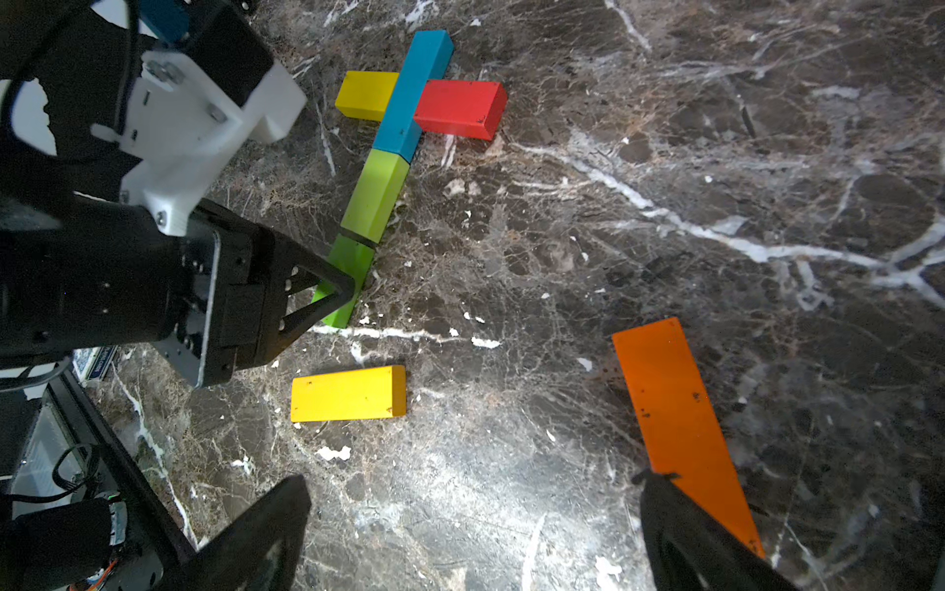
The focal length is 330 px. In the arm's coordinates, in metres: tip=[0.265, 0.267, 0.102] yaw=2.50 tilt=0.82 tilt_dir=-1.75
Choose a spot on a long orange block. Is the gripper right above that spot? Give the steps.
Long orange block: pixel (675, 409)
Going straight down, the gripper lands at: (543, 448)
Error right in the image: about 0.061 m
Error up in the image: about 0.020 m
Image right, in the arm's axes = (cos(yaw), sin(yaw)) = (cos(2.50), sin(2.50)) = (-0.801, 0.598)
Image up, in the arm's axes = (-sin(yaw), cos(yaw)) = (-0.598, -0.801)
Move = error right * image right + error up * image up = 0.061 * (-0.801, 0.598) + 0.020 * (-0.598, -0.801) = (-0.061, 0.020) m
New position = tip + move = (0.265, 0.267) + (-0.061, 0.020) = (0.204, 0.287) m
Distance to move = sqrt((-0.061)^2 + 0.020^2) = 0.064 m
Lined up (within 0.02 m)? 0.064 >= 0.02, so no
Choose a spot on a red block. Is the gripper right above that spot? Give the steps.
Red block: pixel (459, 109)
Going straight down, the gripper lands at: (543, 448)
Error right in the image: about -0.041 m
Error up in the image: about 0.197 m
Image right, in the arm's axes = (cos(yaw), sin(yaw)) = (cos(2.50), sin(2.50)) = (-0.801, 0.598)
Image up, in the arm's axes = (-sin(yaw), cos(yaw)) = (-0.598, -0.801)
Move = error right * image right + error up * image up = -0.041 * (-0.801, 0.598) + 0.197 * (-0.598, -0.801) = (-0.085, -0.182) m
New position = tip + move = (0.265, 0.267) + (-0.085, -0.182) = (0.180, 0.085) m
Distance to move = sqrt((-0.085)^2 + (-0.182)^2) = 0.201 m
Lined up (within 0.02 m)? 0.201 >= 0.02, so no
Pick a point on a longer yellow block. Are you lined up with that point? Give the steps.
Longer yellow block: pixel (347, 393)
Going straight down, the gripper lands at: (543, 448)
Error right in the image: about -0.124 m
Error up in the image: about 0.024 m
Image right, in the arm's axes = (cos(yaw), sin(yaw)) = (cos(2.50), sin(2.50)) = (-0.801, 0.598)
Image up, in the arm's axes = (-sin(yaw), cos(yaw)) = (-0.598, -0.801)
Move = error right * image right + error up * image up = -0.124 * (-0.801, 0.598) + 0.024 * (-0.598, -0.801) = (0.085, -0.093) m
New position = tip + move = (0.265, 0.267) + (0.085, -0.093) = (0.350, 0.174) m
Distance to move = sqrt(0.085^2 + (-0.093)^2) = 0.126 m
Lined up (within 0.02 m)? 0.126 >= 0.02, so no
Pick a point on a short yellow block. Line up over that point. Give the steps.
Short yellow block: pixel (365, 95)
Going straight down, the gripper lands at: (543, 448)
Error right in the image: about -0.125 m
Error up in the image: about 0.240 m
Image right, in the arm's axes = (cos(yaw), sin(yaw)) = (cos(2.50), sin(2.50)) = (-0.801, 0.598)
Image up, in the arm's axes = (-sin(yaw), cos(yaw)) = (-0.598, -0.801)
Move = error right * image right + error up * image up = -0.125 * (-0.801, 0.598) + 0.240 * (-0.598, -0.801) = (-0.043, -0.267) m
New position = tip + move = (0.265, 0.267) + (-0.043, -0.267) = (0.222, 0.000) m
Distance to move = sqrt((-0.043)^2 + (-0.267)^2) = 0.270 m
Lined up already (within 0.02 m)? 0.270 >= 0.02, so no
